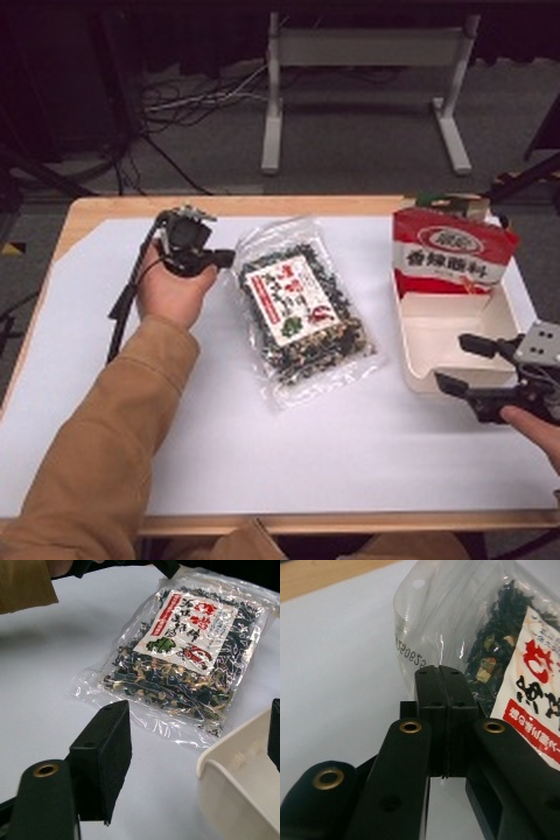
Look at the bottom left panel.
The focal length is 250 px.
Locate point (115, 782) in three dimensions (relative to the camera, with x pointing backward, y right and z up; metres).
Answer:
(-0.081, -0.007, -0.026)

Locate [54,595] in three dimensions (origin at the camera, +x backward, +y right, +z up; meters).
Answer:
(-0.368, -0.115, 0.143)

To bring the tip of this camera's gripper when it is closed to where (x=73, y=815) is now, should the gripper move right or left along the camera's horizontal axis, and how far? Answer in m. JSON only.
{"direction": "left", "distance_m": 0.040}

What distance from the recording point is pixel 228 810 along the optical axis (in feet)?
0.484

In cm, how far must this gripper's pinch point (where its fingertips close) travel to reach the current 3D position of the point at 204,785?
7.4

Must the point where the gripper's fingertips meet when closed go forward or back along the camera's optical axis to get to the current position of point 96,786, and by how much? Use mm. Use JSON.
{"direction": "back", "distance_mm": 37}

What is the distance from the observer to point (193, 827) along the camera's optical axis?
0.199 metres

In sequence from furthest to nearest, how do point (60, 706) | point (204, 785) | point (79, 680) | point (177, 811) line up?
point (79, 680), point (60, 706), point (177, 811), point (204, 785)

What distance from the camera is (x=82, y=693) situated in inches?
12.56

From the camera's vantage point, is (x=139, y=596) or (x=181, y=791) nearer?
(x=181, y=791)

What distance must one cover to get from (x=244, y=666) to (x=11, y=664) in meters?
0.307

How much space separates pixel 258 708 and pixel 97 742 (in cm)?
25.6

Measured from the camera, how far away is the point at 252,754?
0.762ft

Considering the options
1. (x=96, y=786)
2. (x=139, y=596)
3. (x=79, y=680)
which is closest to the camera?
(x=96, y=786)

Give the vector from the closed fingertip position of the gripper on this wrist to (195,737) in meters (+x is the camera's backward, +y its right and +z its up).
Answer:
(-0.146, 0.031, -0.032)

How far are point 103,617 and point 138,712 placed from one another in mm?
237

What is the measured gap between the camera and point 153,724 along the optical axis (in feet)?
0.903

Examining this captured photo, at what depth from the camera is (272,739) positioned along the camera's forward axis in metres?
0.092

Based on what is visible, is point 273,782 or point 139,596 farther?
point 139,596

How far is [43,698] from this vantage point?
31.8 cm

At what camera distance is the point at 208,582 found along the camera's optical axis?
360 millimetres

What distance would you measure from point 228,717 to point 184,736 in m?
0.058

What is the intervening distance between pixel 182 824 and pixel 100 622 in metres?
0.345

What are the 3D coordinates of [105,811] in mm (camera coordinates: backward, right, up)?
(-75, -9, -32)

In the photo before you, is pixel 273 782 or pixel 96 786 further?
pixel 273 782

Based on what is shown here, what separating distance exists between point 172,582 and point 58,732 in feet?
0.850

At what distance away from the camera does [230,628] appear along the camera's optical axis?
321mm
